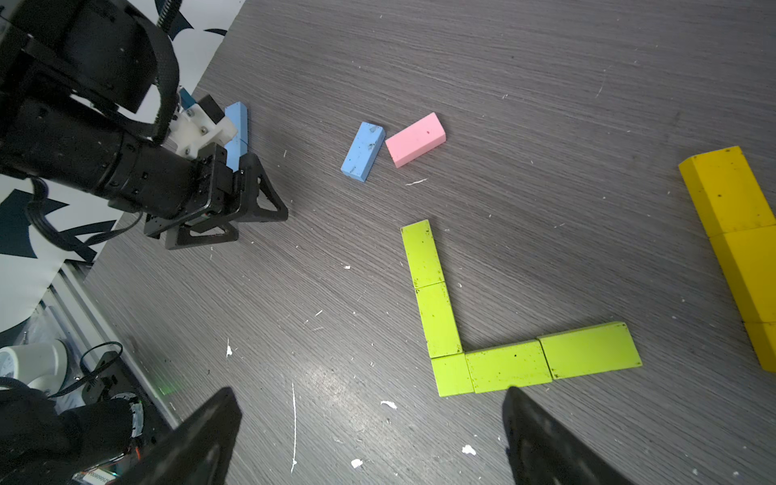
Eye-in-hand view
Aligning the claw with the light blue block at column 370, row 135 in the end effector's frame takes 10 millimeters to the left and 52 millimeters up.
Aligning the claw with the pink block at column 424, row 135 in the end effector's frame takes 49 millimeters to the right and 55 millimeters up.
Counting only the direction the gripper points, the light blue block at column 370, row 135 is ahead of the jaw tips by 272 millimeters.
